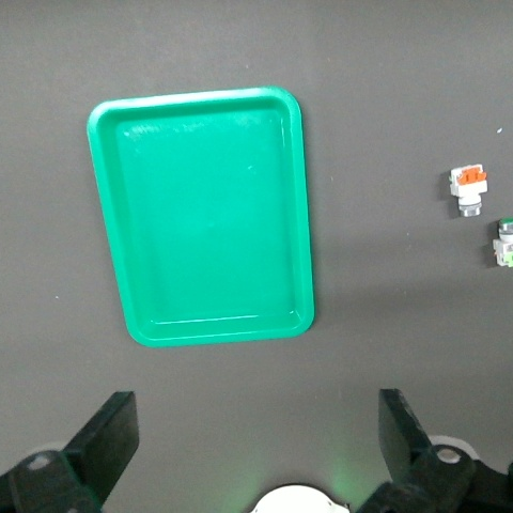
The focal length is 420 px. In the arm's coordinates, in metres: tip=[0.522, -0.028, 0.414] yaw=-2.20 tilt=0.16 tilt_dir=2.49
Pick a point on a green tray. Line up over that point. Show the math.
Green tray: at (200, 171)
Going straight down, the gripper lands at: (278, 230)
Offset right in the image ≈ -0.102 m
Offset up in the image ≈ 0.081 m
Image right, in the arm's axes = (cos(yaw), sin(yaw)) = (cos(-2.20), sin(-2.20)) = (-0.589, -0.808)
Image up, in the arm's axes = (-sin(yaw), cos(yaw)) = (0.808, -0.589)
Move = offset right × image right + offset up × image up = -0.102 × (-0.589, -0.808) + 0.081 × (0.808, -0.589) = (0.126, 0.035) m
Goal = tip + move = (0.522, -0.028) + (0.126, 0.035) = (0.648, 0.007) m
Length of the move = √(0.126² + 0.035²) = 0.131 m
Lined up already (within 0.02 m)? 0.131 ≥ 0.02, so no
